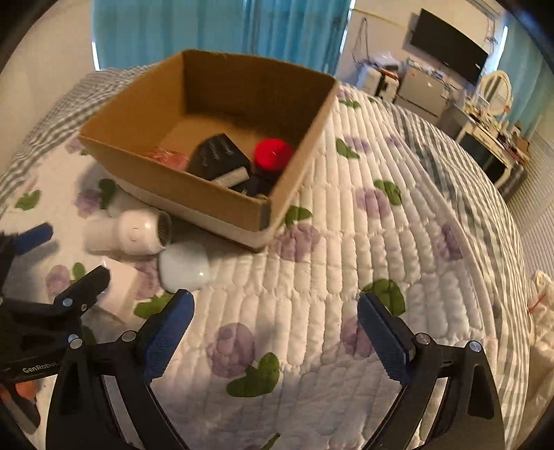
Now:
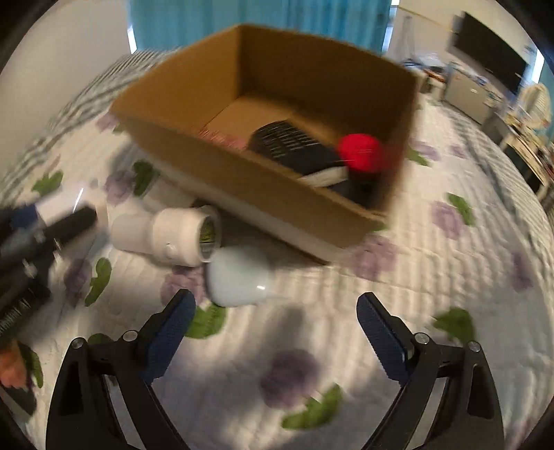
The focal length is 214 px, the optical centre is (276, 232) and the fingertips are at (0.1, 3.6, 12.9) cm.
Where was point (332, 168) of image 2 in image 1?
[239, 169]
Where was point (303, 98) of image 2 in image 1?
[239, 111]
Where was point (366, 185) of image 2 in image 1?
[268, 179]
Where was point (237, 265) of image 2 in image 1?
[181, 258]
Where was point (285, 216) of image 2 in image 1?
[210, 212]
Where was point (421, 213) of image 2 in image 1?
[346, 199]
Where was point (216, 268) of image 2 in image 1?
[166, 262]
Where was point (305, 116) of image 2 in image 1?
[241, 127]
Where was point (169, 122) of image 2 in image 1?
[124, 145]
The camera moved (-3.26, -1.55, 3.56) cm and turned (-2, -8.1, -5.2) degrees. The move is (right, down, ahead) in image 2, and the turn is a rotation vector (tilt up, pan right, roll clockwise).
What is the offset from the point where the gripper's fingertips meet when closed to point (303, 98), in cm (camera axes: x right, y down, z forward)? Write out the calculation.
In image 1: (239, 111)
Lens distortion: too large to triangulate
Depth ≈ 23.4 cm
Right of the camera ≈ 3.4 cm
Down from the camera ≈ -17.1 cm
Offset = (right, down, depth) − fingertips = (3.4, -17.1, 23.4) − (0.1, 3.6, 12.9) = (3.3, -20.7, 10.5) cm
If I closed now, would that point be between the fingertips? no
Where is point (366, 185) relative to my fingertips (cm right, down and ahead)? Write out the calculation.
In image 1: (268, 179)
Lens distortion: too large to triangulate
Depth ≈ 12.9 cm
Right of the camera ≈ 5.9 cm
Down from the camera ≈ -3.1 cm
Offset = (right, down, depth) − fingertips = (5.9, -3.1, 12.9) − (0.1, 3.6, 12.9) = (5.8, -6.7, 0.0) cm
If I closed now, would that point be between the fingertips? no
